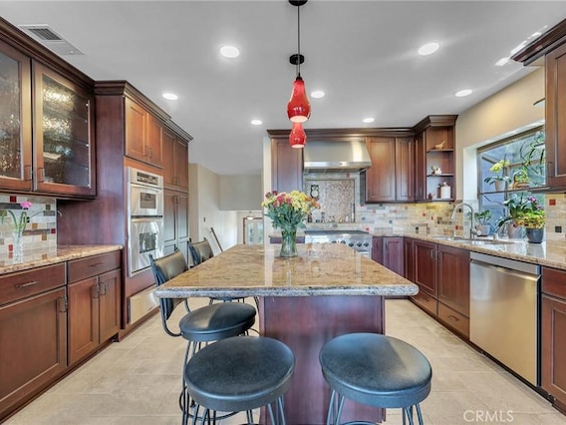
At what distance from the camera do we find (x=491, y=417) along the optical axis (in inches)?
63.9

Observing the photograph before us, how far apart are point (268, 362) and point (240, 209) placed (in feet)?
27.4

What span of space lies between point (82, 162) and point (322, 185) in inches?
125

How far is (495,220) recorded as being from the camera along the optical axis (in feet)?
10.7

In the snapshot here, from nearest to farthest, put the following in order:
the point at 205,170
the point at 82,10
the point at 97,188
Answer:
the point at 82,10
the point at 97,188
the point at 205,170

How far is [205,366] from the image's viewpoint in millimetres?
1019

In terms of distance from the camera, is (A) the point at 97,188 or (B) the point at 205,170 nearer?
(A) the point at 97,188

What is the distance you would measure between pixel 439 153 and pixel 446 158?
12 centimetres

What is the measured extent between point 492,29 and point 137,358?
3.71 meters

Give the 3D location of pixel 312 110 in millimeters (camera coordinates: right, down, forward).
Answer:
(362, -1235, 3335)

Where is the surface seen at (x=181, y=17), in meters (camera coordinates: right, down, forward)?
(-0.63, -1.23, 1.76)

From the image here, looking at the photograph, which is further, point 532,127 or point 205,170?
point 205,170

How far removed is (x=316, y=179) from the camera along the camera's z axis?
4588mm

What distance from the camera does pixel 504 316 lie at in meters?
2.03

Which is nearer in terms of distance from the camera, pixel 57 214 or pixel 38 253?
pixel 38 253

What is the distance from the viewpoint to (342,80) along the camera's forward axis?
8.45ft

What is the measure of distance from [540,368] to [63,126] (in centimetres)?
406

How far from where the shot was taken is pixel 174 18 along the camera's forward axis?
1.77m

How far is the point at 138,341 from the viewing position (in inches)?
107

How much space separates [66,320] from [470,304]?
3309 mm

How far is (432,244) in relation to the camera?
122 inches

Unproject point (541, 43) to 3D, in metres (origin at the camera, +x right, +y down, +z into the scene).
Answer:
(1.88, -1.23, 1.96)

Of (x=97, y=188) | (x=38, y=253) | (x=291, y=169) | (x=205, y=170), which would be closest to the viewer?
(x=38, y=253)
